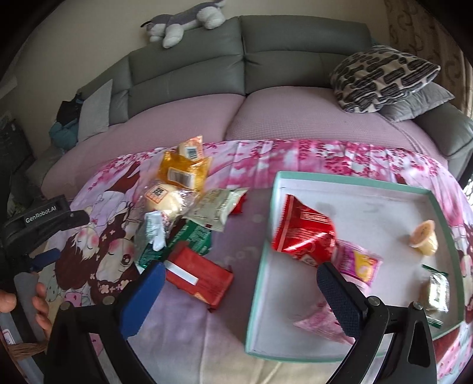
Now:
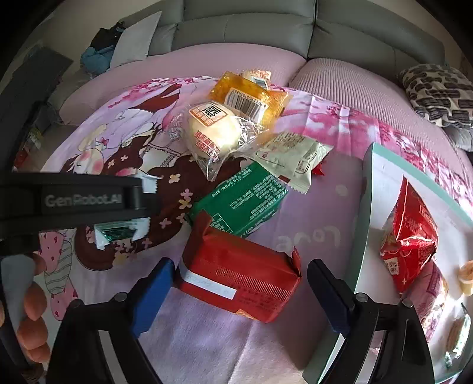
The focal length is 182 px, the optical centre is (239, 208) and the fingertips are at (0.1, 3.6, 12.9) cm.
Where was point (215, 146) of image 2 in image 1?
[165, 215]
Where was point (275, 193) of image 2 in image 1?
[202, 236]
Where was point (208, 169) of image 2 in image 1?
[164, 231]
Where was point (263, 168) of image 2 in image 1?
[194, 222]
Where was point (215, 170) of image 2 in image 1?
[168, 231]
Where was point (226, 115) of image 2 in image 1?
[167, 192]
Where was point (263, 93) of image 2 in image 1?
[190, 165]
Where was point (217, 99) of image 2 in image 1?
[162, 177]
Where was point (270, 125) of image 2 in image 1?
[202, 186]
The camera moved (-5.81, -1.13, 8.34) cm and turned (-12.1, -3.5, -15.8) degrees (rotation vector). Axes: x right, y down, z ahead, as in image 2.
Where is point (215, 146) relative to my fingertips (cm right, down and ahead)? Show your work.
In image 1: (165, 215)
Lens distortion: too large to triangulate
Depth ≈ 15.1 cm
Right of the camera ≈ -2.1 cm
Down from the camera ≈ -5.4 cm
From the fingertips = (right, down, depth) − fingertips = (-2.1, -5.4, 15.1) − (0.1, 3.6, 12.9) = (-2.2, -9.0, 2.2) cm
Between the fingers? no
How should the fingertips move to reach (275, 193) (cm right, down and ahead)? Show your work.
In image 1: (202, 236)
Lens distortion: small
Corrected for the turn = (202, 236) rotated by (12.1, 3.5, 15.8) degrees = (213, 188)
Shift in x = 213 − 275 = -62 px
Pixels from centre = 213 − 239 = -26 px
Depth = (focal length × move right − pixels from centre × move ahead) / shift = (182 × (-5.81) − (-26) × 8.34) / (-62) = (-1057.42 − (-216.84)) / (-62) = -840.58 / (-62) = 13.6 cm
Right of the camera = (x − centre x) × depth / focal length = (275 − 239) × 13.6 / 182 = 2.7 cm
Down from the camera = (y − centre y) × depth / focal length = (193 − 208) × 13.6 / 182 = -1.1 cm
From the fingertips = (right, down, depth) − fingertips = (2.7, -1.1, 13.6) − (0.1, 3.6, 12.9) = (2.6, -4.7, 0.7) cm
Between the fingers? no
